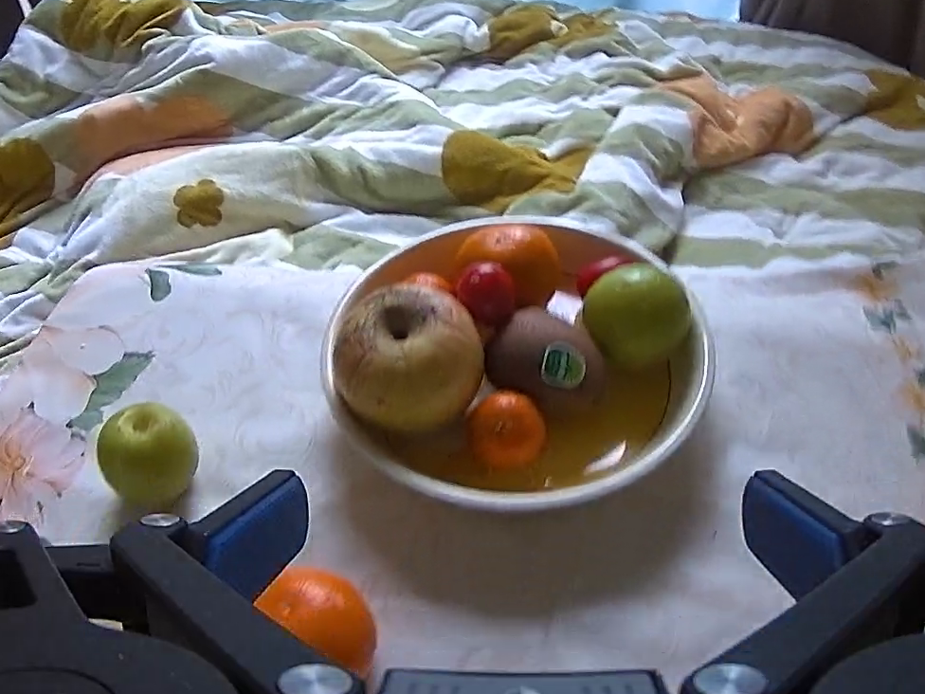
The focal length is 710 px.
Q1. Scrolling through this picture from its upper end, which of the big orange at 522,247 or the kiwi do you come across first?
A1. The big orange

Q2. After flipping this image so top swaps with bottom, is the bowl at 691,367 on the right or left?
A2. Right

Q3. Moving the bowl at 691,367 the greatest distance sideways to touch a side border, which border, left or right, would it touch?
A3. Left

